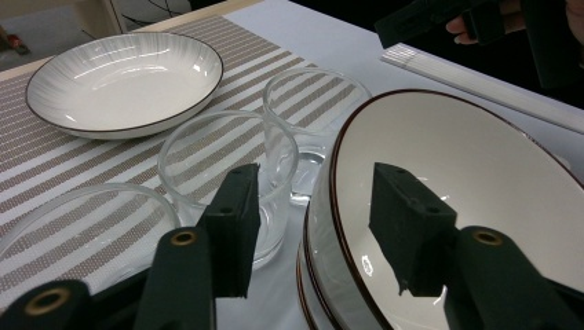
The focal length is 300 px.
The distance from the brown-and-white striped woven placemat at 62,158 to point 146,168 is 7.6 cm.
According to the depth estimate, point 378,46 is 44.0 cm from the camera.
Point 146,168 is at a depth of 25.9 cm.
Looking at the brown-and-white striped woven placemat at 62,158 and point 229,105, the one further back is point 229,105.
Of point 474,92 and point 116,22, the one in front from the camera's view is point 474,92.
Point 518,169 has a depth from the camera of 16.7 cm.
